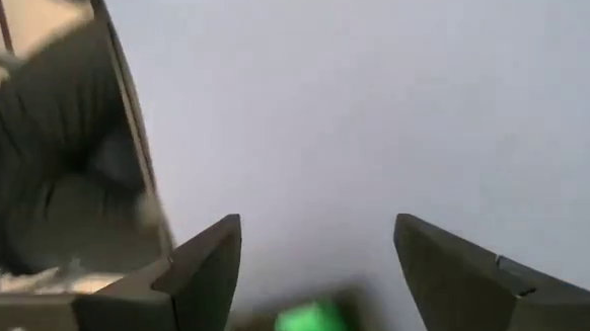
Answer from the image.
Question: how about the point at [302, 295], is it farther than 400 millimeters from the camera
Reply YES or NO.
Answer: NO

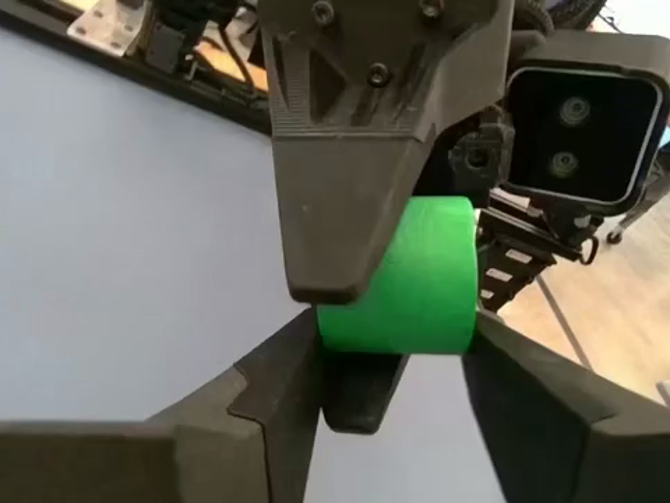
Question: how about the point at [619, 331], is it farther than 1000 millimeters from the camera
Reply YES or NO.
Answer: YES

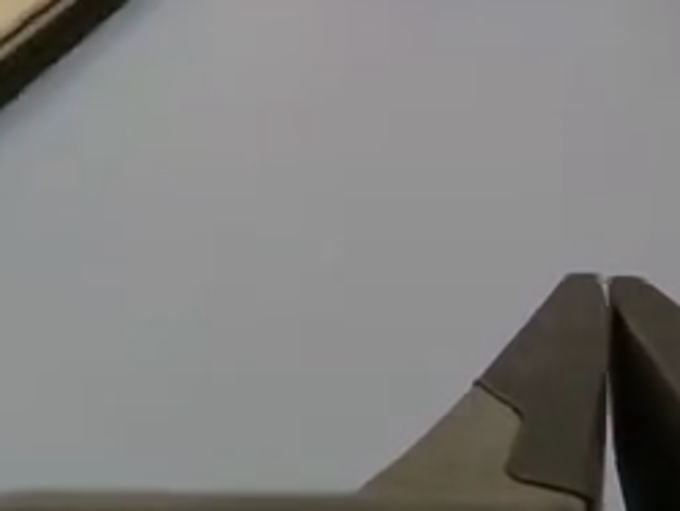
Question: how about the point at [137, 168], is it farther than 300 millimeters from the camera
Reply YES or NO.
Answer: YES

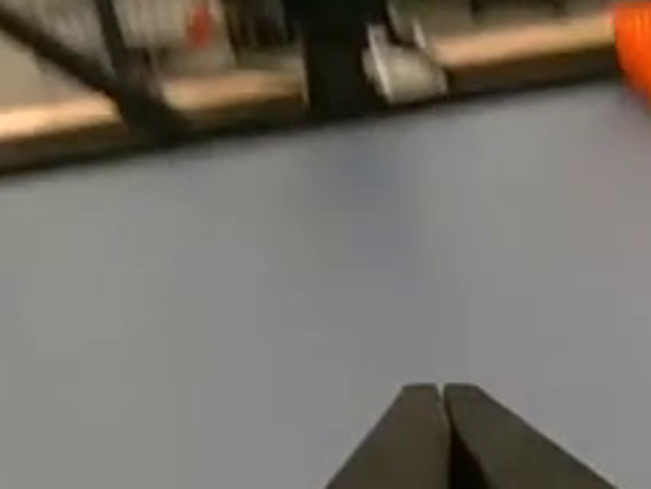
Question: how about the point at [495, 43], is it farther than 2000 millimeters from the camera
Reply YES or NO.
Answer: NO

